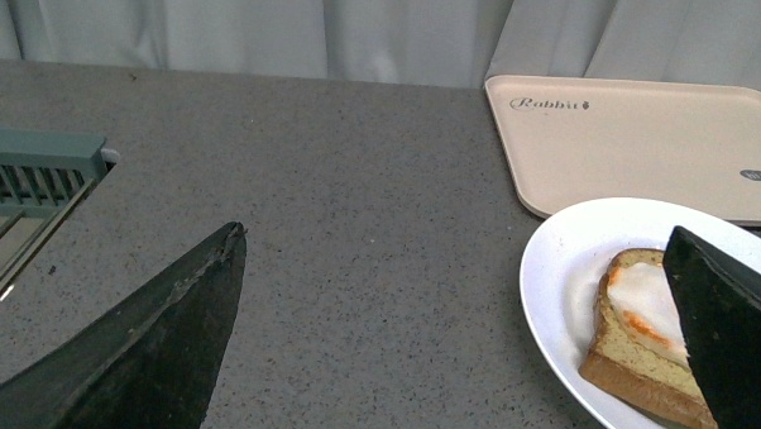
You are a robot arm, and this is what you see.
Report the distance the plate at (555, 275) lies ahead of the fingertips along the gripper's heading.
around 19.4 cm

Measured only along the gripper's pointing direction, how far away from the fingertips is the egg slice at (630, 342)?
around 12.5 cm

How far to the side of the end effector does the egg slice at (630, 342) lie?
right by 12.7 cm

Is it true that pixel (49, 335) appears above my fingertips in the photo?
no

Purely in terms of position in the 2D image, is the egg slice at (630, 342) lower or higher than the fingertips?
lower

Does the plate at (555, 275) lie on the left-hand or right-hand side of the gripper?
right

